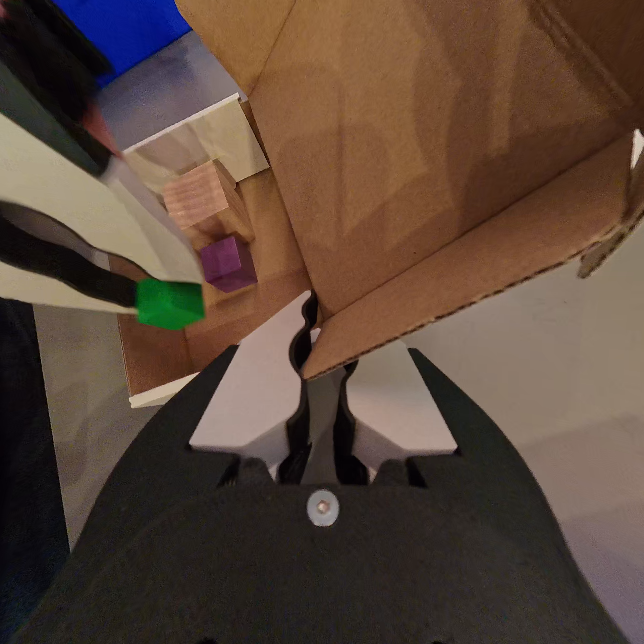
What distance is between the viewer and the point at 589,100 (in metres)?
0.061

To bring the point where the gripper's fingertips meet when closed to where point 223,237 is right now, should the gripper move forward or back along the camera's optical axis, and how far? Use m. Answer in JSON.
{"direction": "forward", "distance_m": 0.031}

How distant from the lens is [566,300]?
0.152m

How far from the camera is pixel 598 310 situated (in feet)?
0.485

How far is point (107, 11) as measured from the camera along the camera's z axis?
9.03 inches

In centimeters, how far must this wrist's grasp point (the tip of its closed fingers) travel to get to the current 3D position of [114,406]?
17.8

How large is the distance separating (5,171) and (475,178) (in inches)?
5.12

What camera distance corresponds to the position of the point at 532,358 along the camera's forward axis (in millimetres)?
150

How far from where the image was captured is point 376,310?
0.277 ft

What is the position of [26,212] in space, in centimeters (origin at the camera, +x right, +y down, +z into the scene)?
(-11.3, -4.2, 10.3)

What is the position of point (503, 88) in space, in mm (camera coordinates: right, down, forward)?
(49, -63, 73)

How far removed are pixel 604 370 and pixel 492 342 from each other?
54mm

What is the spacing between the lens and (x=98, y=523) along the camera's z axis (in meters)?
0.051

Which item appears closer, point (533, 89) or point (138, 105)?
point (533, 89)

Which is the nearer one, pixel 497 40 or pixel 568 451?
pixel 497 40

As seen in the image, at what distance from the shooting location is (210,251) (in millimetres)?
175

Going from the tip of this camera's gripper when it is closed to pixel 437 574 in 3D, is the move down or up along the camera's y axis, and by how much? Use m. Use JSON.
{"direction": "down", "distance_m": 0.054}

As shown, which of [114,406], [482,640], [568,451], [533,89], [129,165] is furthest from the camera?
[114,406]

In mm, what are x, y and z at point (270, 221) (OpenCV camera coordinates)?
(-38, -74, 199)

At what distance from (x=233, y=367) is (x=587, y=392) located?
0.178 metres

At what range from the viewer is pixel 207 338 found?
0.633 feet

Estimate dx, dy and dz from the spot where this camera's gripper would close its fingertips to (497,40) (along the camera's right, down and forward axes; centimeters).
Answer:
(4.6, -6.1, -8.0)

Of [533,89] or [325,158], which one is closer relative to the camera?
[533,89]

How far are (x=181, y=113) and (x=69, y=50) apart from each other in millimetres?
203

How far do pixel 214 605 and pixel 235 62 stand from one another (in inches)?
8.16

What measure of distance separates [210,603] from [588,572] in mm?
183

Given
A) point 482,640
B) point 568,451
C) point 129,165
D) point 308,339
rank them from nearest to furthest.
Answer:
1. point 482,640
2. point 308,339
3. point 568,451
4. point 129,165
